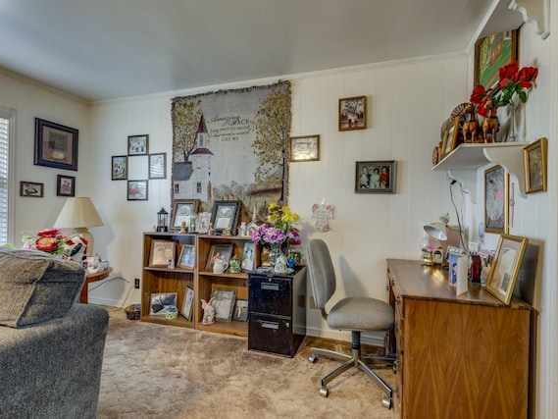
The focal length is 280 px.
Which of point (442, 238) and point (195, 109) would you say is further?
point (195, 109)

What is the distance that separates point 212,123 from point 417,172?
2.13 metres

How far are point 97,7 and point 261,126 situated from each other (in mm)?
1509

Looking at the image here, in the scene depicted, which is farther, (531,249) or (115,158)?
(115,158)

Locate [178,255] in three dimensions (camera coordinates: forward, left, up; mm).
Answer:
(3126, 1125, -519)

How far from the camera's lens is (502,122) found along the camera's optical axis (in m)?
1.66

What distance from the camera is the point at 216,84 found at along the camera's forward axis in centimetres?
300

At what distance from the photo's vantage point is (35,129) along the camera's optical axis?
3.00m

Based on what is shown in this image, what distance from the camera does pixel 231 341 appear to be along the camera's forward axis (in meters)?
2.52

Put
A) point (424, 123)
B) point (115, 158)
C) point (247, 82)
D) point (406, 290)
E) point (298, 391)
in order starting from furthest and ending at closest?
point (115, 158) > point (247, 82) > point (424, 123) > point (298, 391) > point (406, 290)

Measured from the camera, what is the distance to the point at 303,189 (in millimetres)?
2722

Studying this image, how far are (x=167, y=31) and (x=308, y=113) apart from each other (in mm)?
1352

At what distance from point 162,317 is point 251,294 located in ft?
4.13

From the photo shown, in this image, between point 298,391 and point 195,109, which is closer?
point 298,391

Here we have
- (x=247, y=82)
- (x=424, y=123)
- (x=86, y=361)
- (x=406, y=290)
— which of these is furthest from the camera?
(x=247, y=82)

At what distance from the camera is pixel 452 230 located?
2203 millimetres

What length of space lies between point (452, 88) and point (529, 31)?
0.97m

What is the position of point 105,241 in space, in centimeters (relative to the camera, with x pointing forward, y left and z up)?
(347, 216, -40)

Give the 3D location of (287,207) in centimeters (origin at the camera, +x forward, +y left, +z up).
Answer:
(268, -9, 2)

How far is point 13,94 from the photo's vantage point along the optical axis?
2818 mm

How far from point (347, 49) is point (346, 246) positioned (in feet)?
5.60

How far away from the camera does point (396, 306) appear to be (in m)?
1.76

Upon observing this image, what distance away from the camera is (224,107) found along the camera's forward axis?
2984mm
